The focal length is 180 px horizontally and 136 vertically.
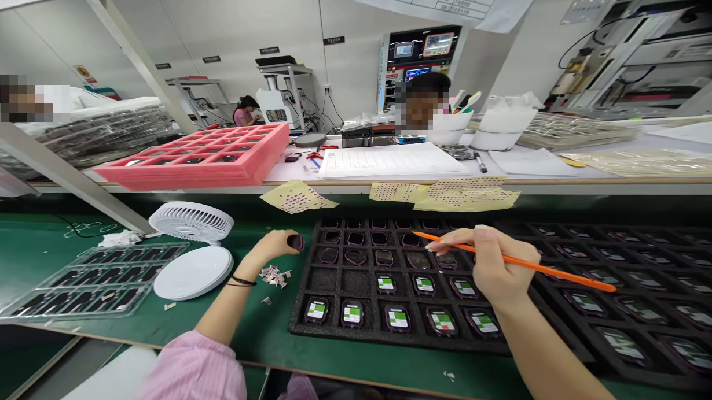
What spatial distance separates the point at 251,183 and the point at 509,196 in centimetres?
51.6

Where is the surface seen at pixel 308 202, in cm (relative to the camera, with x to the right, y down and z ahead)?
(-11.7, 0.7, 43.7)

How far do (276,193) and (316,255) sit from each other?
0.743ft

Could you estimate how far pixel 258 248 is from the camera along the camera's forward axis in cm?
32.9

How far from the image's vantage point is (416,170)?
1.301ft

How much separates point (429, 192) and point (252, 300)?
0.482m

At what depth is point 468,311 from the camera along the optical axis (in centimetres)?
35.2

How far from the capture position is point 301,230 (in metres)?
0.924

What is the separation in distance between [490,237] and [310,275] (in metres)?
0.361

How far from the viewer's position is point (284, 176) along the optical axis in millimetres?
407

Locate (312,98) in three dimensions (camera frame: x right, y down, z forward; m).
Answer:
(-0.681, -2.087, 2.760)

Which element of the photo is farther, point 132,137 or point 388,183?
point 132,137

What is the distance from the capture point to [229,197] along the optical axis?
108.8cm

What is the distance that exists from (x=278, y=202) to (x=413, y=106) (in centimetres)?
80.4

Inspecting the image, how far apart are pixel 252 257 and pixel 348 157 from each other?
1.211ft

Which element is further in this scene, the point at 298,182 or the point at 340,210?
the point at 340,210

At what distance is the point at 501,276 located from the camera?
7.34 inches

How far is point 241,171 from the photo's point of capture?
314 millimetres

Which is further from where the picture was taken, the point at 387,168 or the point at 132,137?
the point at 132,137

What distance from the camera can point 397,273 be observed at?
1.348 ft

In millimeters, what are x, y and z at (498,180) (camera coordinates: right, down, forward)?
(257, -47, 379)
